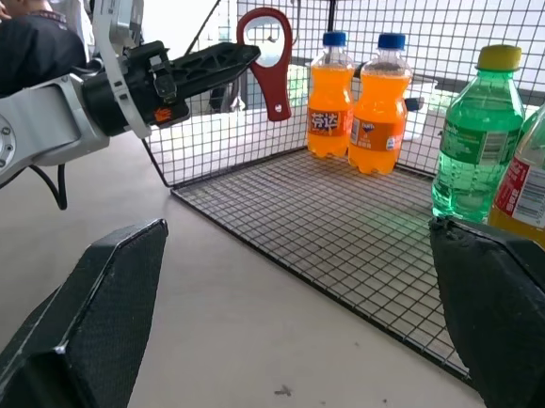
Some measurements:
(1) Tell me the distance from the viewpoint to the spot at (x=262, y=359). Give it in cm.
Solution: 22.8 cm
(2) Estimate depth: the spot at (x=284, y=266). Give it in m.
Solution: 0.305 m
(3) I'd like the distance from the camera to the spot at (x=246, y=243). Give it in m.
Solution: 0.337 m
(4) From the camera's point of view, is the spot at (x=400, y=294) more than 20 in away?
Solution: nope
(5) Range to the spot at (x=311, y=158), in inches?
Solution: 20.8 in
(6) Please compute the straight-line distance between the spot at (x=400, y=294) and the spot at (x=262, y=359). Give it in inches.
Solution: 4.6 in
